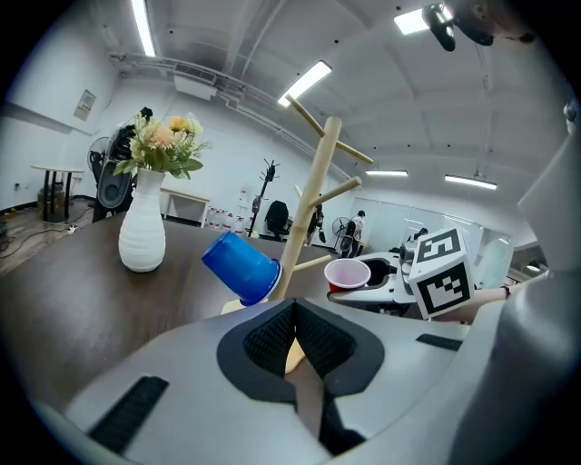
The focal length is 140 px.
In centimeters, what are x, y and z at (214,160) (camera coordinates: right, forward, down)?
(-166.9, 256.2, -151.8)

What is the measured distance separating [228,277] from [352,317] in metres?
0.12

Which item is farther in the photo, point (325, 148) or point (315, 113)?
point (315, 113)

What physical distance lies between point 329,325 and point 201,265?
349 millimetres

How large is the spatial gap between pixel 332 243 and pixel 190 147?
5222mm

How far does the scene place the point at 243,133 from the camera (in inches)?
106.03

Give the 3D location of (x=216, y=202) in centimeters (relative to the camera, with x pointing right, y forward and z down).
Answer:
(-167.9, 281.2, -62.7)

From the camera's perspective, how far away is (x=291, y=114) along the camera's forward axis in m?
2.78

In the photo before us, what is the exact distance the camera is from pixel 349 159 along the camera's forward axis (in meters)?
4.15

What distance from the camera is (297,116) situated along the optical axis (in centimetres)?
281.3

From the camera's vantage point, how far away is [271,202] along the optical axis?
3479 mm

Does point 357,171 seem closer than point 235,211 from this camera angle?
No

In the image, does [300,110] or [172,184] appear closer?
[300,110]

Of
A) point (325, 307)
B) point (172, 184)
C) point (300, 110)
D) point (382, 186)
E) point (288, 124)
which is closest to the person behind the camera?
point (325, 307)

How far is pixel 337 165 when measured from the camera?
4.05 meters

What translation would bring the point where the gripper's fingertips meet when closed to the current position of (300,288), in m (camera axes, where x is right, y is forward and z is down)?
(0.016, 0.257, 0.111)

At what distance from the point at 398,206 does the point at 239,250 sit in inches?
193.59

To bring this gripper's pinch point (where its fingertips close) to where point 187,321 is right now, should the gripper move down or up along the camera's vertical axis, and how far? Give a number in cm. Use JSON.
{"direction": "down", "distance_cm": 8.3}

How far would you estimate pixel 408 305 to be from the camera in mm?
116

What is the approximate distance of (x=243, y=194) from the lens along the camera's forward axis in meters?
3.08

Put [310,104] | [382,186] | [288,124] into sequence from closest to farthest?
[310,104]
[288,124]
[382,186]

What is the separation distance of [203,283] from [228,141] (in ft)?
11.06

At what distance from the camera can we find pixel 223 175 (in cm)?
275.2

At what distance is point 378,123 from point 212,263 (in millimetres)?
4007

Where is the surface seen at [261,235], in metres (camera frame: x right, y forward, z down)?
(-0.777, 3.536, 0.149)

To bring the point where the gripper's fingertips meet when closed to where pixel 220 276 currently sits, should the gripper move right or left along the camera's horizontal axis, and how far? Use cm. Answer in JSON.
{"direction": "left", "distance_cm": 8.3}

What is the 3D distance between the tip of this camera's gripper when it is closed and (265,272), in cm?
4.9
